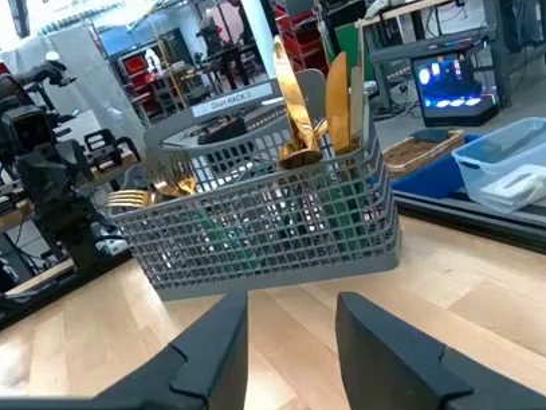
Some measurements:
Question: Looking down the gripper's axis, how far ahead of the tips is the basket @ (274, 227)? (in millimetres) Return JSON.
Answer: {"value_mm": 328}

